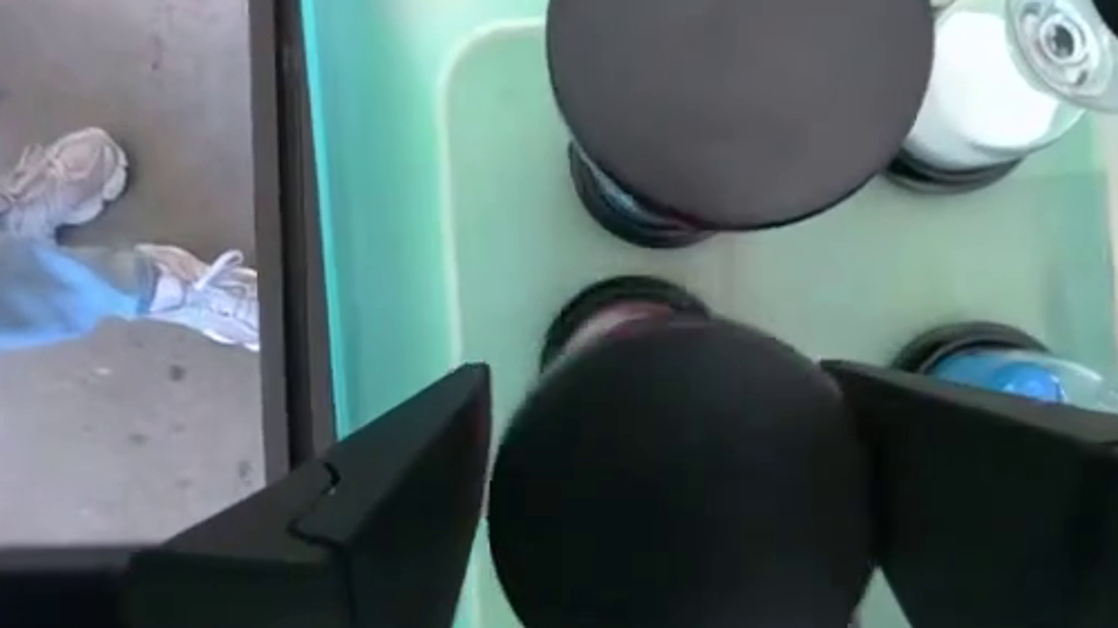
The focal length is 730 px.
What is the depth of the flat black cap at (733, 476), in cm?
8.4
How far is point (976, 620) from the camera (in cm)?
7.2
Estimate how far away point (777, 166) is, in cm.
8.5
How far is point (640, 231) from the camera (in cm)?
17.6
